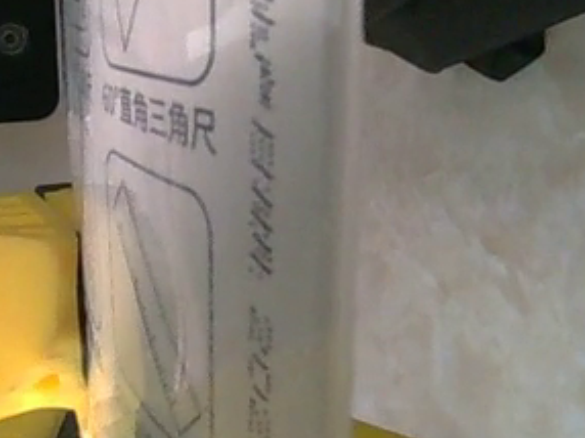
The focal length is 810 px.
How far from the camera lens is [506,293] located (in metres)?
0.42

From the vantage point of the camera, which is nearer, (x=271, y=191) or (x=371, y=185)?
(x=271, y=191)

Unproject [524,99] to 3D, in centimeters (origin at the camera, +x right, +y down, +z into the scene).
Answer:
(11.2, -5.9, 40.8)

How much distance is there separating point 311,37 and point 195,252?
0.074 feet

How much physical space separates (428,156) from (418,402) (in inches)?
5.68

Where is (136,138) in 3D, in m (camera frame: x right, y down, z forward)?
(-0.015, -0.007, 0.074)

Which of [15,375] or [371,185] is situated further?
[371,185]

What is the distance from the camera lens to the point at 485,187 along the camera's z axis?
0.44 meters

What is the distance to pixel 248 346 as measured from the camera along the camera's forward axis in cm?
5.9

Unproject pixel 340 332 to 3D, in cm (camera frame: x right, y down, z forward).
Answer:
(0.3, 0.7, 5.4)

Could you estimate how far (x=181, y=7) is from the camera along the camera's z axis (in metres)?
0.06

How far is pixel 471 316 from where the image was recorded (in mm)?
447

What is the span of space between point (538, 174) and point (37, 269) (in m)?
0.32

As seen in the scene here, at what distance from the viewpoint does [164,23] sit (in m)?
0.07

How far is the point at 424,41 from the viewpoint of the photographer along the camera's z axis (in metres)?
0.43

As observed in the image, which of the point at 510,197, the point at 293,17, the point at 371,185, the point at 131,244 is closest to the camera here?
the point at 293,17

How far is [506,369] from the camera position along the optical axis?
41.7 cm

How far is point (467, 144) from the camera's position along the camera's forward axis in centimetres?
45.4

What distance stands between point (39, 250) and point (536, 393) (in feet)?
1.07

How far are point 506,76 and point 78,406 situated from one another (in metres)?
0.34

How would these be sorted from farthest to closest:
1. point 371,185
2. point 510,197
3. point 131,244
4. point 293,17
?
1. point 371,185
2. point 510,197
3. point 131,244
4. point 293,17

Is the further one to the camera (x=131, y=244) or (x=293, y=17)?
(x=131, y=244)

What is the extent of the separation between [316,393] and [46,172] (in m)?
0.15
